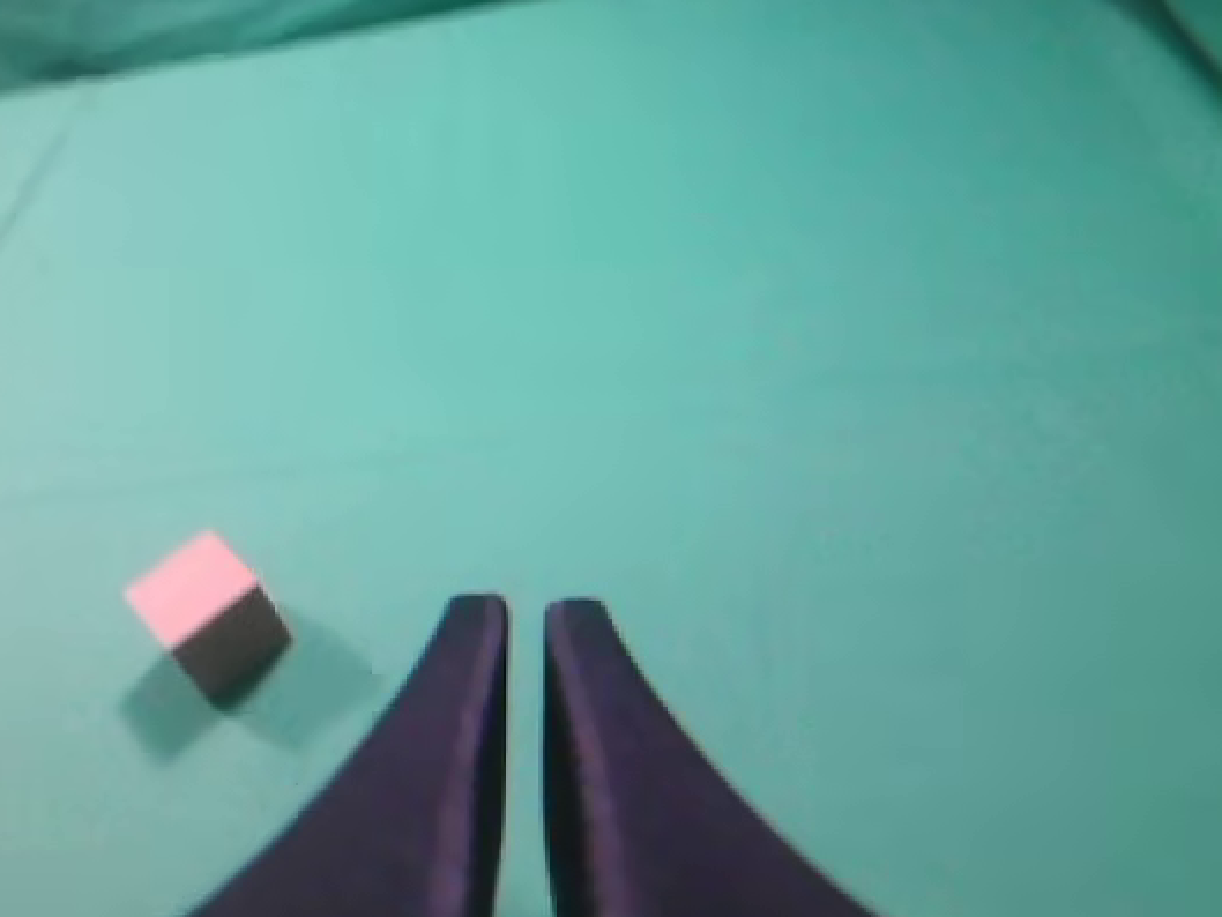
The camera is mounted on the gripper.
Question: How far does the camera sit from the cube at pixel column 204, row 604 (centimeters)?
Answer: 31.8

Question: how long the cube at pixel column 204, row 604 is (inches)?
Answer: 1.7

